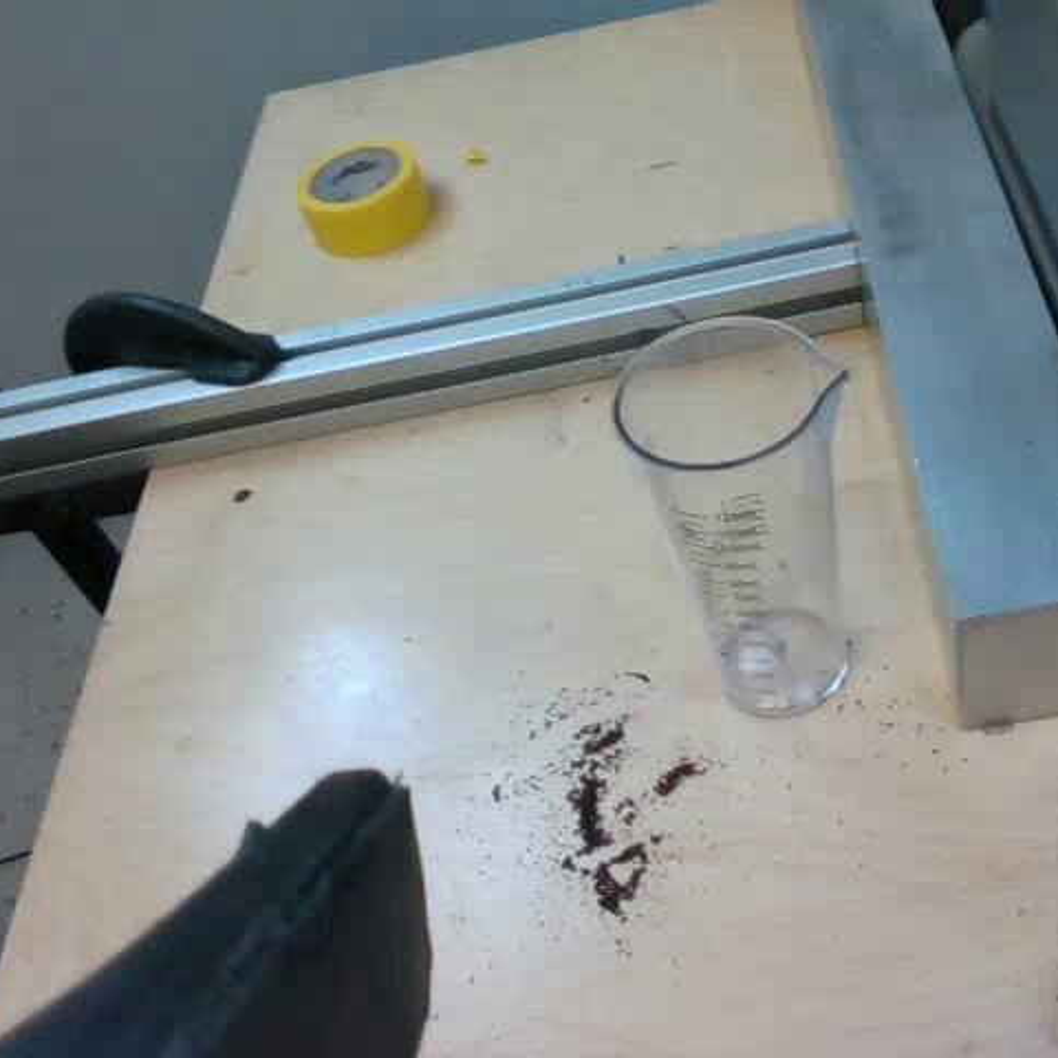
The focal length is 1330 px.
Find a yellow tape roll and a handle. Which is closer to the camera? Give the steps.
Yellow tape roll: pixel (364, 197), depth ≈ 57.1 cm
Handle: pixel (115, 329), depth ≈ 50.6 cm
Compare the depths: 50.6 < 57.1
Closer: handle
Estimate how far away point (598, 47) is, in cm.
66.8
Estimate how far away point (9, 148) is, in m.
0.77
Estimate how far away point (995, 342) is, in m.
0.40
